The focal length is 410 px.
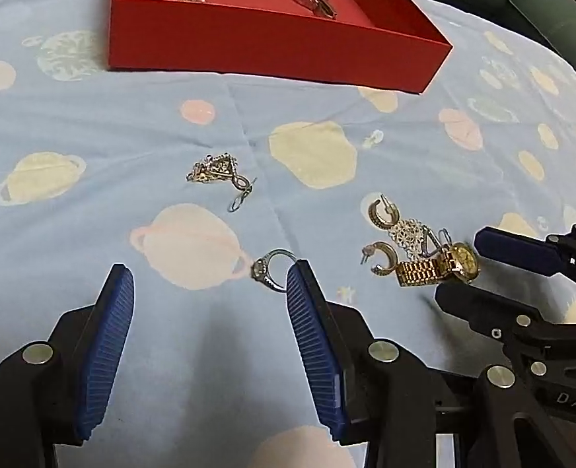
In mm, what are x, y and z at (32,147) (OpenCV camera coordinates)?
(-123, -39, 167)

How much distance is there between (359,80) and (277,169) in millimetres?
111

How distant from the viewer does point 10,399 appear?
60 mm

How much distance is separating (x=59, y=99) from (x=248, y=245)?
0.129 m

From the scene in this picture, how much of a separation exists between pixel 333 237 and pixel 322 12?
21.7cm

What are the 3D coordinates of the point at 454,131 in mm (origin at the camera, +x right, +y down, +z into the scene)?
(133, -75, 295)

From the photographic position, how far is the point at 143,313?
15.1cm

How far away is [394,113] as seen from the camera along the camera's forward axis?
27.7cm

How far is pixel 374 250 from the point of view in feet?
0.678

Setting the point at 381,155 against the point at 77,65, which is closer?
the point at 77,65

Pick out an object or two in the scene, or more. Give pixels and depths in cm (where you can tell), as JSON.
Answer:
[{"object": "red tray", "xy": [263, 57], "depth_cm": 23.3}, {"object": "gold watch", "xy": [441, 266], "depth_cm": 21.2}, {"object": "silver ring", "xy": [272, 268]}]

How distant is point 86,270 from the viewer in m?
0.150

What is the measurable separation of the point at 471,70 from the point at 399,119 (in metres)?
0.172

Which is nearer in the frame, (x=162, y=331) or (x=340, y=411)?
(x=340, y=411)

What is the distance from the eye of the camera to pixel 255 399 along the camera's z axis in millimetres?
150

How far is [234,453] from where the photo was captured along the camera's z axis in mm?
136

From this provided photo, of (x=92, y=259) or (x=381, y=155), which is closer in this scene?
(x=92, y=259)

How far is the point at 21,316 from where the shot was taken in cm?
13.0
